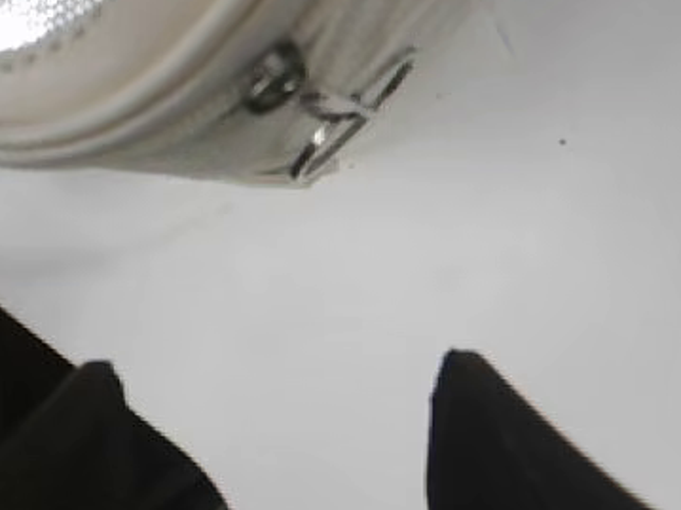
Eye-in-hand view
Prompt: Compute the depth of pixel (101, 459) in camera coordinates. Report lengths in m. Round it.
Response: 0.10 m

Prompt: Depth-wise, pixel (480, 218) or pixel (315, 2): which comes first?
Response: Pixel (315, 2)

Prompt: Pixel (518, 491) further away than pixel (289, 397)? Yes or no?
Response: No

Prompt: Give me the depth of pixel (585, 217). Report lengths in m. Round it.
Response: 0.23 m

Prompt: Find the distance between pixel (289, 397) and pixel (101, 459). Report lengths in m. Round it.
Response: 0.15 m

